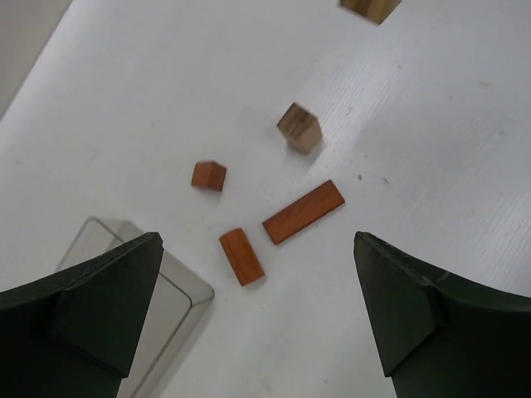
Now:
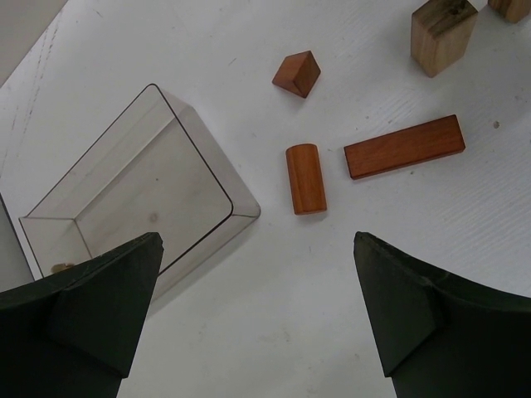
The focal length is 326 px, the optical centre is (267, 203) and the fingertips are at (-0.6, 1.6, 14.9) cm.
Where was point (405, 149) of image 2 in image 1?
[305, 212]
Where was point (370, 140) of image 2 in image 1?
[279, 213]
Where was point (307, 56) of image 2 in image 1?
[212, 165]
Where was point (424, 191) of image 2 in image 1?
[329, 238]
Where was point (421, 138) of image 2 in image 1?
[314, 202]
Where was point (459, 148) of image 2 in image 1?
[341, 202]
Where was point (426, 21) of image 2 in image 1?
[286, 129]
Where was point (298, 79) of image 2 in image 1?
[211, 183]
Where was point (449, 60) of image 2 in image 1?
[313, 143]
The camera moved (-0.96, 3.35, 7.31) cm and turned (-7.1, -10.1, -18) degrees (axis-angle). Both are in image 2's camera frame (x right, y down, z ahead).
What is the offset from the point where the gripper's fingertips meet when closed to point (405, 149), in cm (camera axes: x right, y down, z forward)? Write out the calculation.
In image 1: (305, 212)
Lens distortion: small
Without the rotation = (305, 212) rotated by (7.1, 10.1, 18) degrees = (366, 193)
Parallax in y = 193 - 149 = 44 px
Pixels from centre = 193 - 203 = -10 px
Depth = (focal length * move down - pixels from centre * move ahead) / parallax = (326 * 3.35 - (-10) * 7.31) / 44 = (1092.1 - (-73.1)) / 44 = 1165.2 / 44 = 26.5 cm
Right of the camera = (x - centre x) * depth / focal length = (405 - 267) * 26.5 / 326 = 11.2 cm
Down from the camera = (y - centre y) * depth / focal length = (149 - 203) * 26.5 / 326 = -4.4 cm
From the fingertips = (right, down, depth) - fingertips = (11.2, -4.4, 26.5) - (-0.6, 1.6, 14.9) = (11.8, -6.0, 11.6) cm
Between the fingers? no
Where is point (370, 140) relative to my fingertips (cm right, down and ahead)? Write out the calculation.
In image 1: (279, 213)
Lens distortion: small
Without the rotation = (279, 213) rotated by (7.1, 10.1, 18) degrees = (339, 185)
Parallax in y = 185 - 140 = 45 px
Pixels from centre = 185 - 203 = -18 px
Depth = (focal length * move down - pixels from centre * move ahead) / parallax = (326 * 3.35 - (-18) * 7.31) / 45 = (1092.1 - (-131.58)) / 45 = 1223.68 / 45 = 27.2 cm
Right of the camera = (x - centre x) * depth / focal length = (370 - 267) * 27.2 / 326 = 8.6 cm
Down from the camera = (y - centre y) * depth / focal length = (140 - 203) * 27.2 / 326 = -5.3 cm
From the fingertips = (right, down, depth) - fingertips = (8.6, -5.3, 27.2) - (-0.6, 1.6, 14.9) = (9.2, -6.9, 12.3) cm
Between the fingers? no
